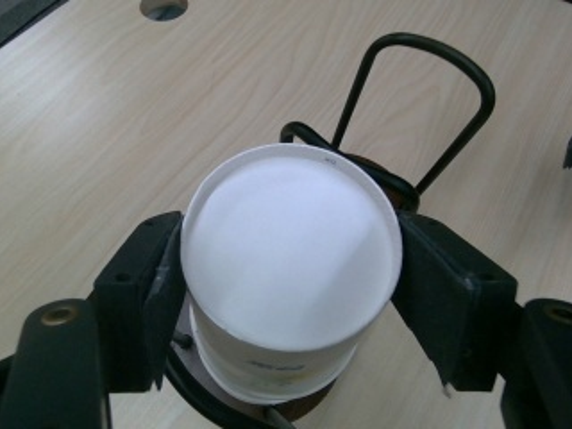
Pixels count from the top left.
**Question:** Where along the depth axis is the topmost white paper cup near column 288, row 245, counting from the camera?
A: 8.9 centimeters
B: 2.3 centimeters
C: 4.6 centimeters
D: 1.2 centimeters
**Answer:** A

**Question:** Which is closest to the camera between pixel column 528, row 251 and pixel column 338, row 304?
A: pixel column 338, row 304
B: pixel column 528, row 251
**Answer:** A

**Question:** Judging from the image, how far is the topmost white paper cup near column 288, row 245 from pixel column 454, row 243?
A: 1.6 centimeters
B: 3.6 centimeters
C: 0.8 centimeters
**Answer:** B

**Question:** Let me know the depth of pixel column 342, row 333.
A: 8.2 centimeters
B: 12.9 centimeters
C: 5.2 centimeters
**Answer:** A

